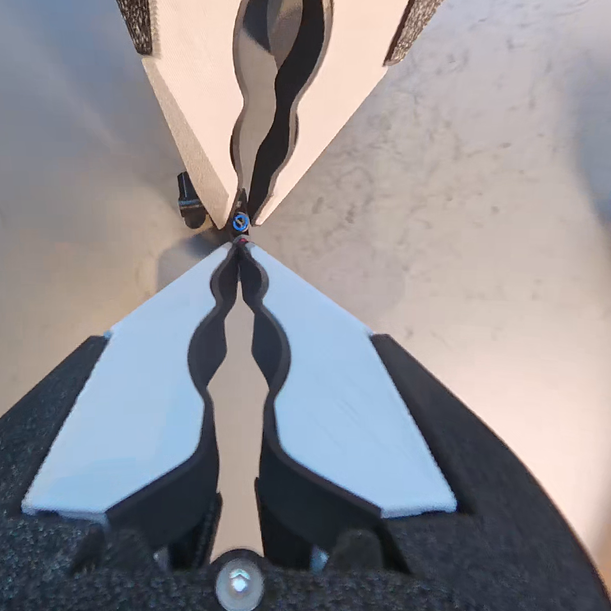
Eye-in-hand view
the spot at pixel (488,268) depth (from camera) (m): 0.194
the spot at pixel (159,304) depth (from camera) (m): 0.101
measured distance the spot at pixel (95,364) to the spot at pixel (488,268) (m): 0.160
the spot at pixel (95,364) compared to the spot at pixel (115,32), nearer: spot at pixel (95,364)
the spot at pixel (131,115) vs the spot at pixel (264,445) farther: spot at pixel (131,115)
true distance the spot at pixel (264,445) to the spot at pixel (285,191) (m): 0.091
